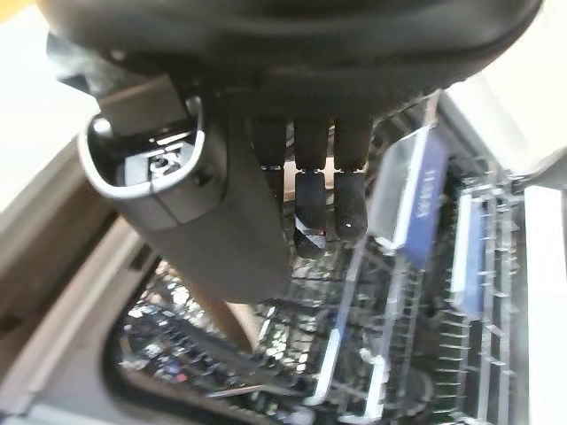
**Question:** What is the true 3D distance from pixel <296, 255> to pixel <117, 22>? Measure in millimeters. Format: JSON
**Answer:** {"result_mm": 100}

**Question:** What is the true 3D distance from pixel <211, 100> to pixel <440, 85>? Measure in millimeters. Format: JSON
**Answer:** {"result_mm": 47}

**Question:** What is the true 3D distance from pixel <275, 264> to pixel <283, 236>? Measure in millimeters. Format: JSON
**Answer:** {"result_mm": 11}

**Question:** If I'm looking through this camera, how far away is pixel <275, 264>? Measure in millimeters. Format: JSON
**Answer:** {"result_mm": 87}

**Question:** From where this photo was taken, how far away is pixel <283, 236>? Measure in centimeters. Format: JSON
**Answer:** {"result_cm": 9.2}

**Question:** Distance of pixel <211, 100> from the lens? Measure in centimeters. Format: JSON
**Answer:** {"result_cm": 5.3}

